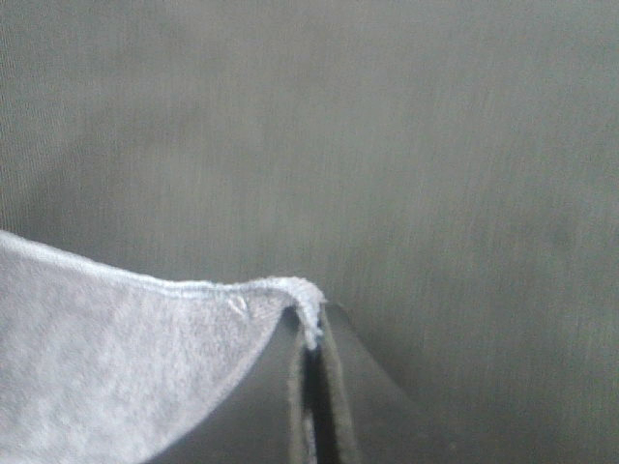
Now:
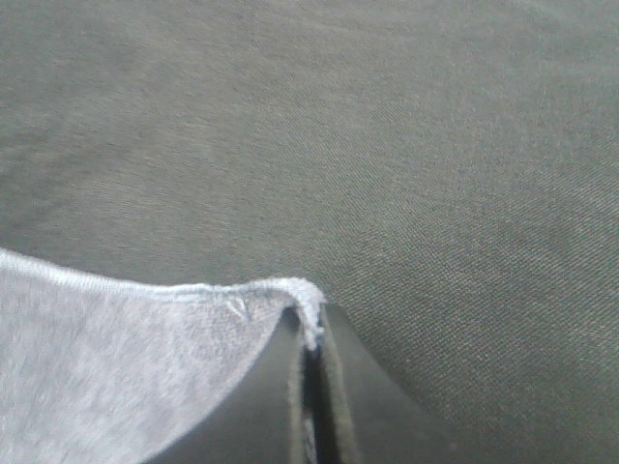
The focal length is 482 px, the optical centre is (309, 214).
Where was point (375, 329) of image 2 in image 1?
[397, 315]
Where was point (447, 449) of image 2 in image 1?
on the gripper
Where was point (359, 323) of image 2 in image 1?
[384, 309]
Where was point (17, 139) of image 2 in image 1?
[87, 125]
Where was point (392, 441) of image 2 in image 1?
on the gripper
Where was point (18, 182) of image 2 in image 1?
[91, 165]
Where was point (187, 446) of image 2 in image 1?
on the gripper
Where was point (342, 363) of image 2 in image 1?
on the gripper
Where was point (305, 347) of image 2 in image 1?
on the gripper
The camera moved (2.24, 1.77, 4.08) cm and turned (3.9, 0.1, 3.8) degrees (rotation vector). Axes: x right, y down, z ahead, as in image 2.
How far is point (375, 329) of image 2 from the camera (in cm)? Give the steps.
Same point in image 1: (397, 315)
Lens distortion: small
Corrected for the turn = (397, 315) rotated by (-3.9, -0.1, -3.8) degrees = (405, 344)
Shift in x = 405 − 375 = 30 px
Pixels from centre = 405 − 309 = 96 px
Depth = (focal length × move right − pixels from centre × move ahead) / shift = (482 × 2.24 − 96 × 4.08) / 30 = (1079.68 − 391.68) / 30 = 688 / 30 = 22.9 cm
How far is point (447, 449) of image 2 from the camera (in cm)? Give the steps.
Same point in image 1: it moves with the camera, so can't triangulate
Depth by eye ≈ 6.2 cm
